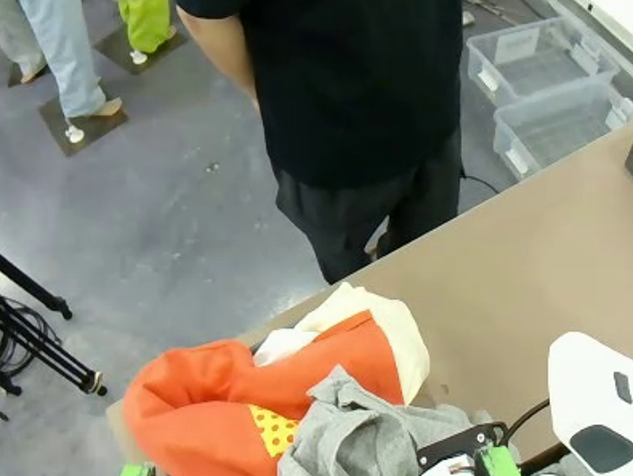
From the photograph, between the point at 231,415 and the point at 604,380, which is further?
the point at 231,415

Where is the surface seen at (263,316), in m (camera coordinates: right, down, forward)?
(-0.154, 0.228, 1.671)

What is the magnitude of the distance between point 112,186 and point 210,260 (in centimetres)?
51.1

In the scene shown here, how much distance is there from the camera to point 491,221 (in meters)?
0.771

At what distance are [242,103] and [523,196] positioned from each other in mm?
1526

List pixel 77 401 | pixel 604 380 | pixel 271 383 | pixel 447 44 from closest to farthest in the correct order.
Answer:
pixel 604 380 < pixel 271 383 < pixel 447 44 < pixel 77 401

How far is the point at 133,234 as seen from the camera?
1.862 metres

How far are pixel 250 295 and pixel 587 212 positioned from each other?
1129 millimetres

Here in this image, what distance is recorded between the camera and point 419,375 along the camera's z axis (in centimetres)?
55.1

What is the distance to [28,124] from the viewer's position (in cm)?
221.2

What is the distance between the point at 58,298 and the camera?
162.9 cm

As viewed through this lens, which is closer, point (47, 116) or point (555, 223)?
point (555, 223)

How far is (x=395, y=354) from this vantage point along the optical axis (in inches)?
21.22

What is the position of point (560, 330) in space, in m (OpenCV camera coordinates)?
(0.308, 0.113, 0.681)

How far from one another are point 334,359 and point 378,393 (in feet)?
0.167

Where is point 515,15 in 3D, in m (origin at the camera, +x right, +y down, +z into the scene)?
(0.888, -1.014, 2.379)

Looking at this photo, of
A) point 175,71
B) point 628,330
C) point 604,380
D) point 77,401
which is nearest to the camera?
point 604,380

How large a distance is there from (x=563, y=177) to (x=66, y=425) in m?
1.462

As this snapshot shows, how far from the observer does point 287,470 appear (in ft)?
1.328

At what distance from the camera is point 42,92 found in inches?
91.06

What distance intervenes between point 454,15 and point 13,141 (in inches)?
78.52

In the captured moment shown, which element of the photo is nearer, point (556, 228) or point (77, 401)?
point (556, 228)

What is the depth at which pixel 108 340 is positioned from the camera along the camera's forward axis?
1.663m
